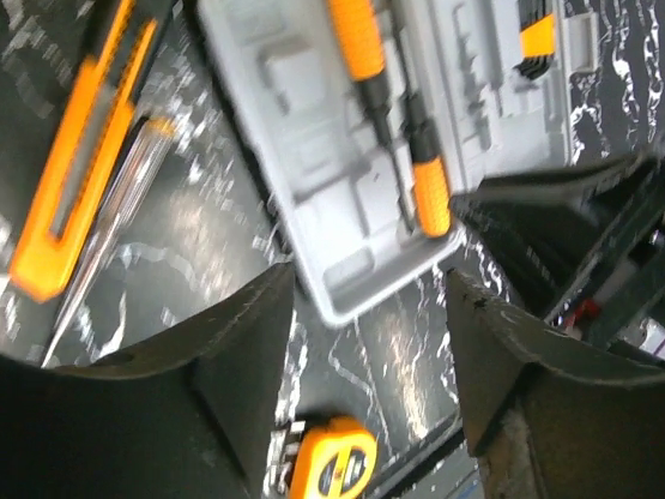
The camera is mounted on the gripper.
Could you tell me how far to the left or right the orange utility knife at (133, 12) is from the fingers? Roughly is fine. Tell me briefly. 10 centimetres to the left, roughly.
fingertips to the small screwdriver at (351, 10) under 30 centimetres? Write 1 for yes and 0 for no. 1
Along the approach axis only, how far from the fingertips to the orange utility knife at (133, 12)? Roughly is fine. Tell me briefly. Looks like 11 centimetres.
